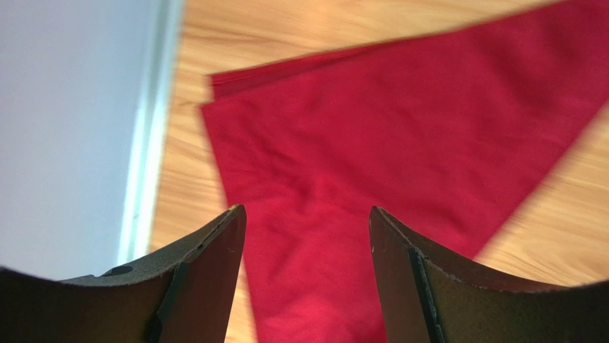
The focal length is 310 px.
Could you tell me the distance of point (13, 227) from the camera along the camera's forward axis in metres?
0.355

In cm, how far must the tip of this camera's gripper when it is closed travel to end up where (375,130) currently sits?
17.4

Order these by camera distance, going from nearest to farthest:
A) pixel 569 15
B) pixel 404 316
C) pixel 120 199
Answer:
pixel 404 316 < pixel 569 15 < pixel 120 199

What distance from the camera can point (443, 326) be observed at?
67 mm

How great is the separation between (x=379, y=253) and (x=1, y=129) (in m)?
0.426

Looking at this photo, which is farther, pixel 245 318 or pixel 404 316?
pixel 245 318

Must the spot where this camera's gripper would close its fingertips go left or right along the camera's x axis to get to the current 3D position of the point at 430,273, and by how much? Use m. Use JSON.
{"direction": "right", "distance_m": 0.030}

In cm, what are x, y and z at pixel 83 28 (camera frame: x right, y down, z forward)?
(-22.5, -14.6, 30.4)

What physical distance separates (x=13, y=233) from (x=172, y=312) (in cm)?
42.7

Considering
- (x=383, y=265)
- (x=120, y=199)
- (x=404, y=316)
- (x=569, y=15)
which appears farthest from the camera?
(x=120, y=199)

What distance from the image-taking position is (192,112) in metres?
0.311

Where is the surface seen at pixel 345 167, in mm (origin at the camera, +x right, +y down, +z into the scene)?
(36, -7, 308)

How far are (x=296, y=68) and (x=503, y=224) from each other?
25.5cm

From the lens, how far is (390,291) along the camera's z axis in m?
0.110

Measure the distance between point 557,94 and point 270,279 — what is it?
13.14 inches

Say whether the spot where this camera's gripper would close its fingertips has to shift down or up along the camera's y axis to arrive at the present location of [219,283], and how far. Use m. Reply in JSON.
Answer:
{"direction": "down", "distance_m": 0.018}

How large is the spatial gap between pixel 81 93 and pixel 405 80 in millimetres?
328

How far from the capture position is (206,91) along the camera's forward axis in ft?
1.003

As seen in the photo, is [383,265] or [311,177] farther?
[311,177]

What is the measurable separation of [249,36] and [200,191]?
16.4cm

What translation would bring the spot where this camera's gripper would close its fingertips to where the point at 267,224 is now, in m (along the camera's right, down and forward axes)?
(-0.043, 0.034, 0.177)

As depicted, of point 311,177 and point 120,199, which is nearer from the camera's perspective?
point 311,177

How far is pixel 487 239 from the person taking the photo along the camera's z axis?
12.17 inches

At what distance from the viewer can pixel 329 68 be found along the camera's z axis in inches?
11.46

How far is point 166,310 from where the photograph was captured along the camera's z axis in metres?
0.066

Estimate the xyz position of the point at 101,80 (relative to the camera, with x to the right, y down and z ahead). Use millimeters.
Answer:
(-212, -96, 313)

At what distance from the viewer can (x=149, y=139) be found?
12.63 inches
